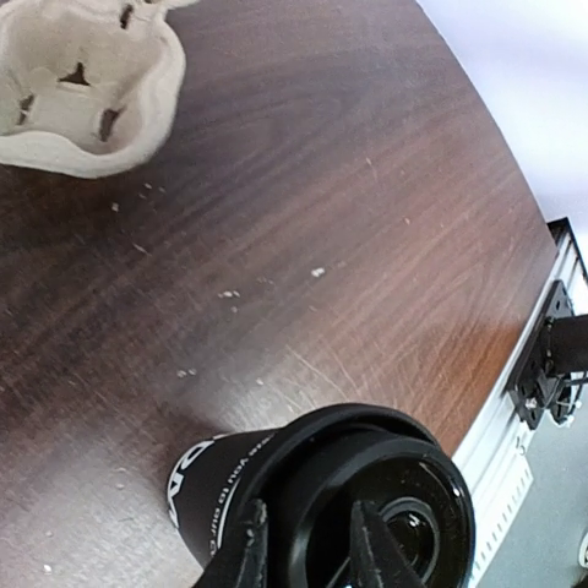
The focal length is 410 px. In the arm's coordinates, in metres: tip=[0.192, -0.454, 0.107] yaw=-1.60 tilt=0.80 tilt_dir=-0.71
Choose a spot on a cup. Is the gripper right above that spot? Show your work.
Cup: at (344, 453)
Where the gripper would land: (309, 519)
Error right in the picture ≈ 0.007 m
Error up in the picture ≈ 0.017 m
Picture right, in the arm's axes = (cos(yaw), sin(yaw)) = (cos(-1.60), sin(-1.60)) = (-0.029, -1.000)
Picture up, in the arm's axes = (-sin(yaw), cos(yaw)) = (1.000, -0.029)
Move = error right * picture right + error up * picture up = 0.007 * (-0.029, -1.000) + 0.017 * (1.000, -0.029) = (0.017, -0.007) m
New position = tip + move = (0.192, -0.454) + (0.017, -0.007) = (0.209, -0.461) m
Length of the move = sqrt(0.017^2 + (-0.007)^2) = 0.018 m
Lined up (within 0.02 m)? 0.018 < 0.02, so yes
